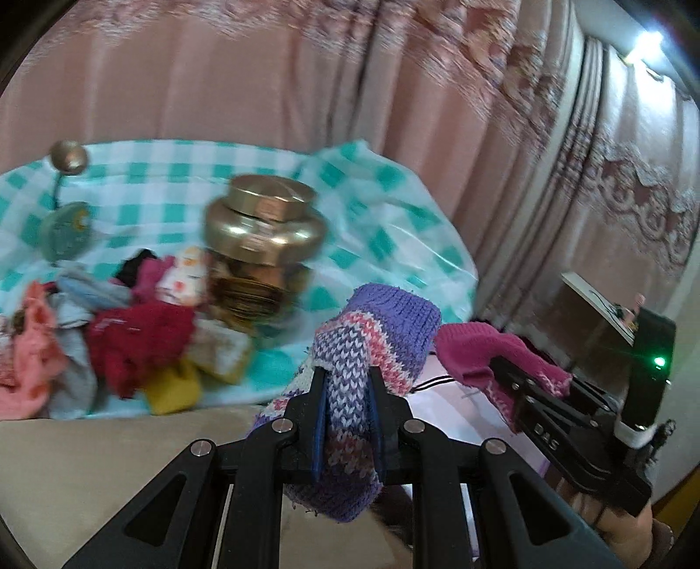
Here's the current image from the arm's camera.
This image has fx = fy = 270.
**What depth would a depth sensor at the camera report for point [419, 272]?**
The camera is separated from point [419, 272] by 51.1 centimeters.

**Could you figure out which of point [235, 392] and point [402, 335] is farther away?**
Measured from the camera, the farther of point [235, 392] and point [402, 335] is point [235, 392].

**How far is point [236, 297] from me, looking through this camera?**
The camera depth at point [236, 297] is 24.3 centimeters.

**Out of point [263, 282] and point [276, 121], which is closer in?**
Comparing point [263, 282] and point [276, 121], the smaller distance from the camera belongs to point [263, 282].

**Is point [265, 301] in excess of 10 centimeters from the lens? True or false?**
True.

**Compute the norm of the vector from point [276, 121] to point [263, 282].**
The actual distance between point [276, 121] and point [263, 282] is close to 58.4 centimeters.

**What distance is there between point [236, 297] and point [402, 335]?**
The distance of point [236, 297] from point [402, 335] is about 17.9 centimeters.

